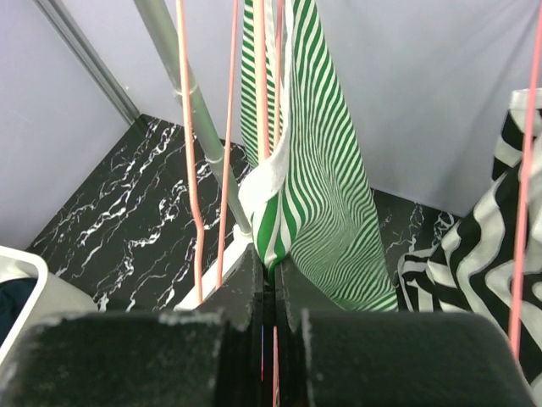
Seen from the camera, the spot at <174, 205> lies at a depth of 670 mm.
The depth of the spot at <68, 129> is 694 mm.
The spot at <11, 153> lies at a distance from the spot at <174, 205> of about 313 mm.
Of the two, the spot at <11, 153> and the spot at <431, 106>, the one nearest the camera is the spot at <431, 106>.
The distance from the camera to the spot at <68, 206> is 712 mm.
From the viewpoint of this photo, the spot at <223, 70> is 541 mm away.
The 3D distance between the spot at <431, 106> and the spot at <223, 70> comes to 324 mm.
